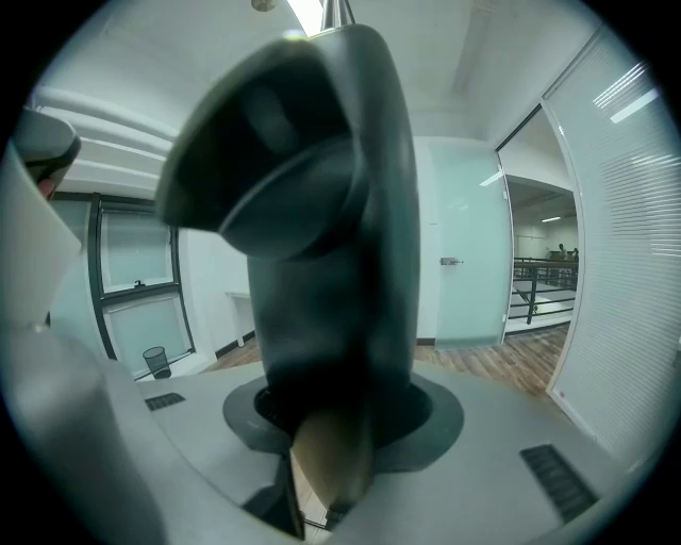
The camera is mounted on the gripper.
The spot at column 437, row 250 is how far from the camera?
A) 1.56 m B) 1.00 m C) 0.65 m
A)

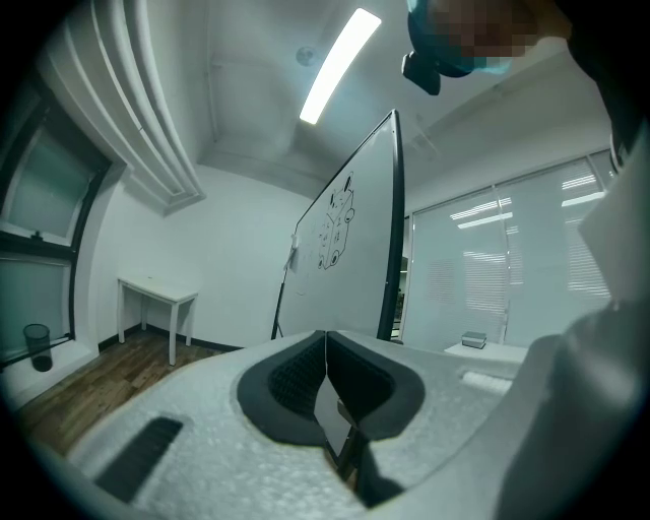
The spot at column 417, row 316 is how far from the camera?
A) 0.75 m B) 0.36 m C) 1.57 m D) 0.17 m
C)

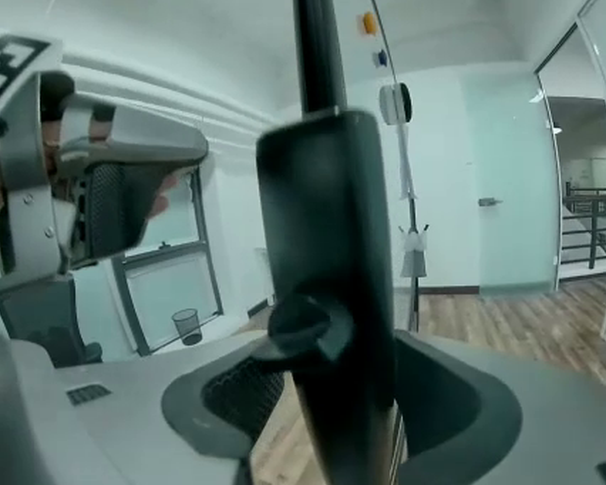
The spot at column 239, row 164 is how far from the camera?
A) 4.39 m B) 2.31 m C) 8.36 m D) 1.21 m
B)

